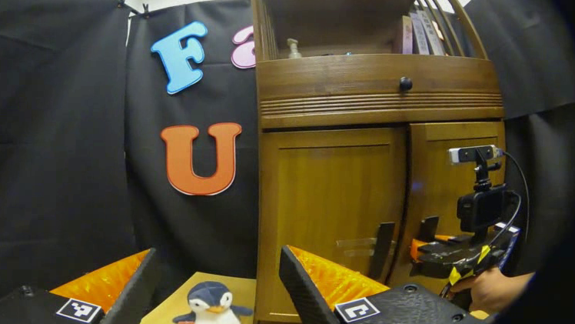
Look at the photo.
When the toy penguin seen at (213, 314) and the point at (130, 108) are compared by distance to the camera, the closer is the toy penguin seen at (213, 314).
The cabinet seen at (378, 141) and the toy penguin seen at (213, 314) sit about 20.7 inches from each other.
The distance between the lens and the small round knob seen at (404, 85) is 15.8 inches.
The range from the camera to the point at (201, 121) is 34.8 inches.
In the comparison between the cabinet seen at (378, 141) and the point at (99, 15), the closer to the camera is the cabinet seen at (378, 141).
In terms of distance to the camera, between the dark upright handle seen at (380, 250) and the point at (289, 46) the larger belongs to the point at (289, 46).
